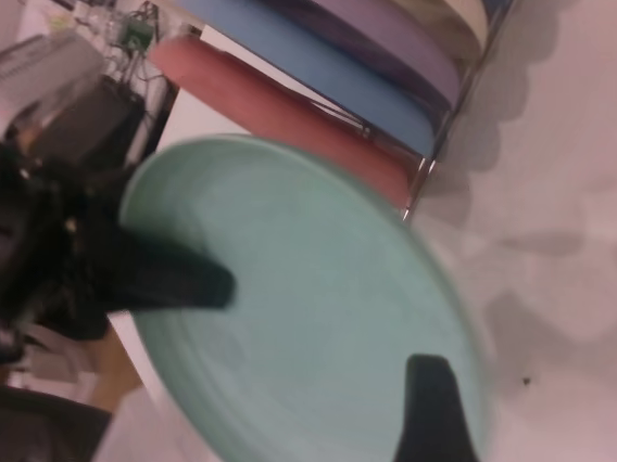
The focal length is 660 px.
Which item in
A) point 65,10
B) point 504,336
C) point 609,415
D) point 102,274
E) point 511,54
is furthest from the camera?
point 65,10

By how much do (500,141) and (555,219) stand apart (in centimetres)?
7.0

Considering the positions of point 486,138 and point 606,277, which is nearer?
point 606,277

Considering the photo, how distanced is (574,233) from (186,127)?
576 millimetres

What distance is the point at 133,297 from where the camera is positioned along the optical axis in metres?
0.29

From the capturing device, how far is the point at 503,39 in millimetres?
442

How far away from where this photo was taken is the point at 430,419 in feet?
0.32

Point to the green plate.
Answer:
[299,330]

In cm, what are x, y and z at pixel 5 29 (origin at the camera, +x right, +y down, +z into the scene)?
(-124.0, -82.7, 275.5)

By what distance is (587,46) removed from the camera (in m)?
0.39

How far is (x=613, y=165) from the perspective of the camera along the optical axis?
35.8 cm

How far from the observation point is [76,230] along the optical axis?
11.30 inches

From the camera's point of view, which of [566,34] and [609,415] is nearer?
[609,415]

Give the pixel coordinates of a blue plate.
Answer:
(299, 65)

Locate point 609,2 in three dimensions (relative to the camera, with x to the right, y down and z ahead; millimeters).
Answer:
(173, -131, 383)

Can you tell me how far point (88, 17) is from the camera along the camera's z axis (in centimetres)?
232.5

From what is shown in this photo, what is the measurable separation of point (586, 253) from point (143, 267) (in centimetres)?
23.3

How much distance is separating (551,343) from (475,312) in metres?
0.06

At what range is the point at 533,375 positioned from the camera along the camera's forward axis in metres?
0.37
